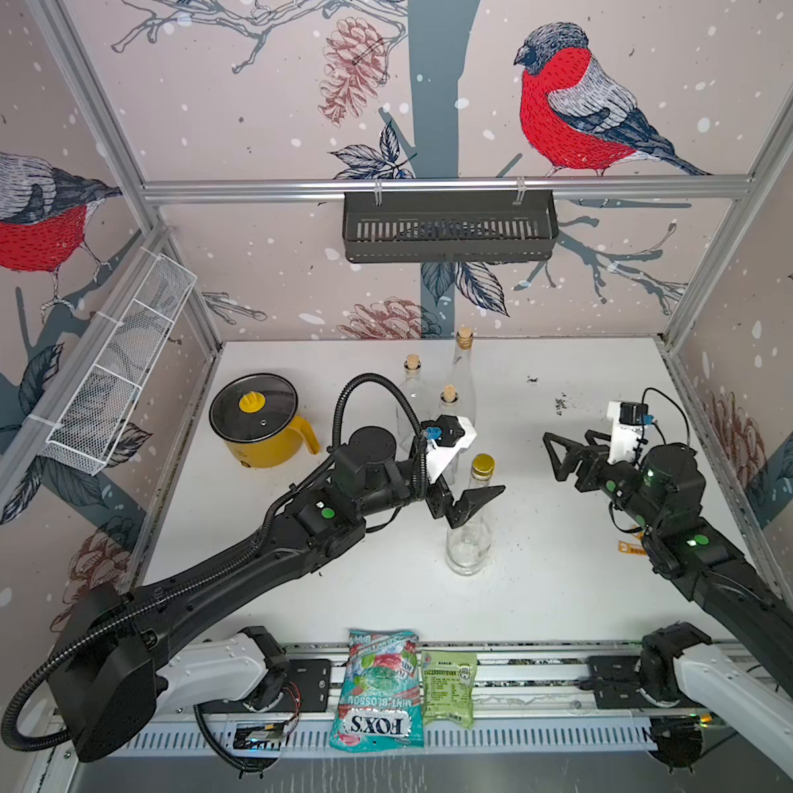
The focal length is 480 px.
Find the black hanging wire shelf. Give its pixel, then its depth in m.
(375, 231), 0.949 m
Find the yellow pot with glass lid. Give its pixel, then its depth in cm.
(258, 425), 92.1 cm
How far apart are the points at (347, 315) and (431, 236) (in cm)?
30.2
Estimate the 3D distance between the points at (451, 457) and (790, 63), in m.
0.878
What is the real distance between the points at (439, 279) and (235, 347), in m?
0.555
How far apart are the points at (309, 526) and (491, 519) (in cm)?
36.9
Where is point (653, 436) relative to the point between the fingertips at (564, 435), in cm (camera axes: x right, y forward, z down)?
8.6, -12.2, -1.3
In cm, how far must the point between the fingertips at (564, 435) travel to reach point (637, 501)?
16.8
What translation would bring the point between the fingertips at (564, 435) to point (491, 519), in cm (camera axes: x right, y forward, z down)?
-11.7, 2.6, 14.6
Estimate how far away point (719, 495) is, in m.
0.965
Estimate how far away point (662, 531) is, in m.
0.607
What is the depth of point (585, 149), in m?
0.919
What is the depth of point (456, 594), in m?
0.845
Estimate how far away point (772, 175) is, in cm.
90.6
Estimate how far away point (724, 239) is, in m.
1.022
